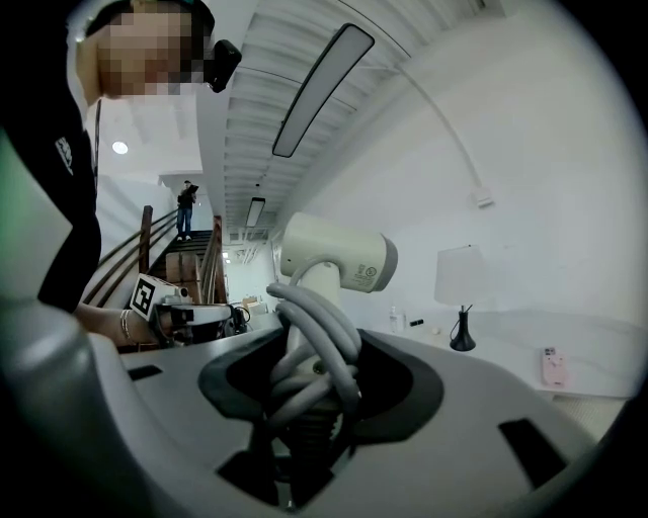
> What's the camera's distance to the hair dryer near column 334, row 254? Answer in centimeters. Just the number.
14.3
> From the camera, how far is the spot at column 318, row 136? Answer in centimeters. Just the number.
161.3
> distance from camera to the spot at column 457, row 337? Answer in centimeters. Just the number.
43.0
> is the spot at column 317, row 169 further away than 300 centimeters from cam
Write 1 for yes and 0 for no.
0
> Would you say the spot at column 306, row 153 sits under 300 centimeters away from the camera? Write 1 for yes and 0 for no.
1
